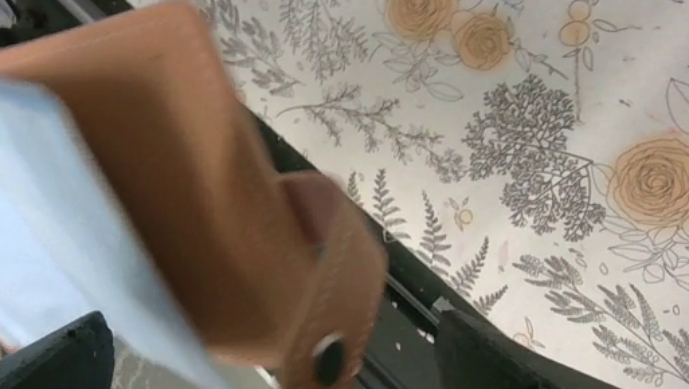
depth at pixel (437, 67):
12.8 inches
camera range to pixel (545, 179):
11.9 inches
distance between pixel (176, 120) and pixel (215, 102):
0.4 inches
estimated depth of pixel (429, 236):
13.4 inches
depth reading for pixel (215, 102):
4.2 inches
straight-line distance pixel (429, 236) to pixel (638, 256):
4.1 inches
